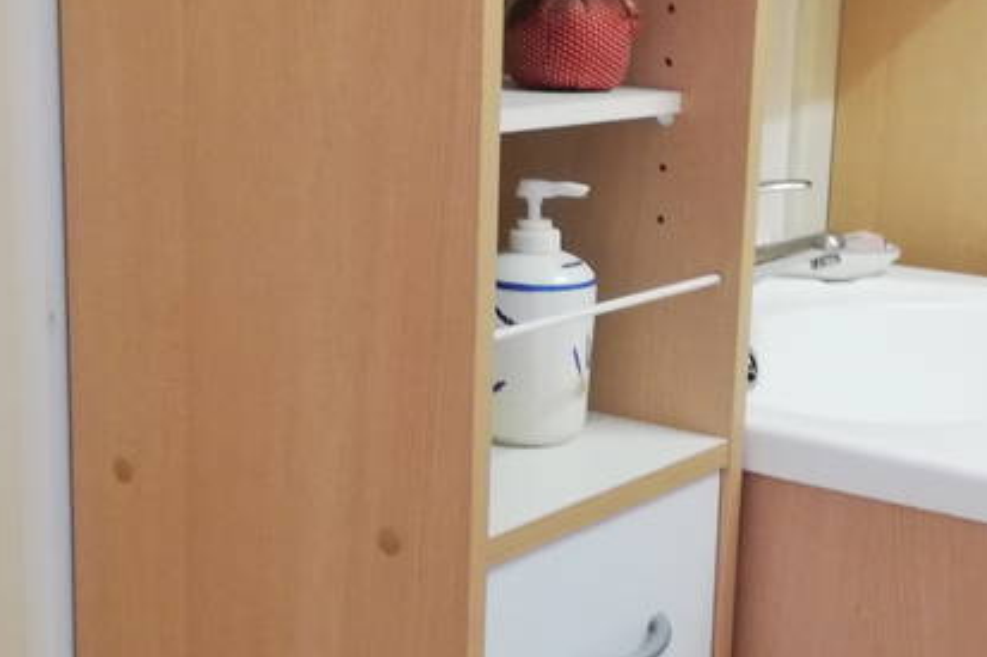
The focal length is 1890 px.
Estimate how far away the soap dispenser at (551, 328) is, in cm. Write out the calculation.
Edges: (549, 179), (542, 447)
True size ≈ 16.3 cm
Size in the image = √((549 − 542)² + (447 − 179)²) = 268 px
Distance = focal length × true size / size in the image = 1890 × 16.3 / 268 = 115.0 cm
